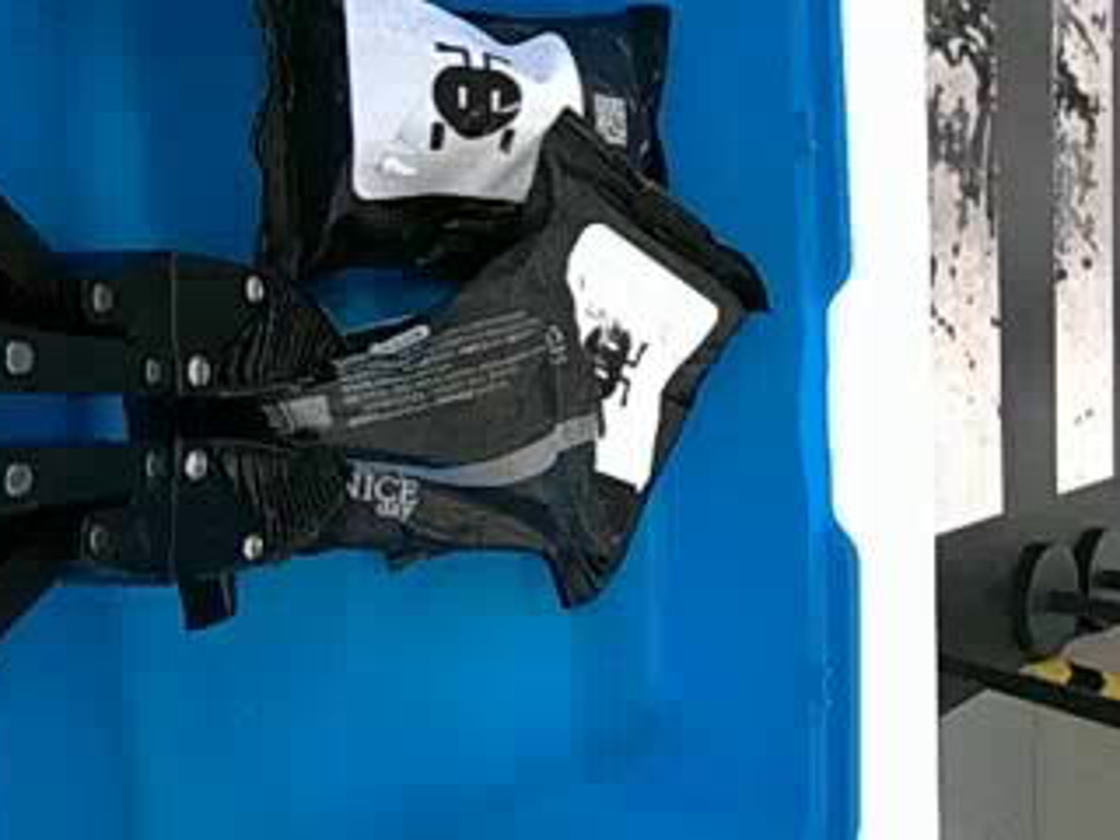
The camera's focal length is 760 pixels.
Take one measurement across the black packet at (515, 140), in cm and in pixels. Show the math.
Real size ≈ 12.0 cm
Edges: (253, 140), (659, 140)
Size in pixels = 659 - 253 = 406 px
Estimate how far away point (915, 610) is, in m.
0.403
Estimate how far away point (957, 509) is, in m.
1.873
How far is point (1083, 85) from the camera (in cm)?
222.3
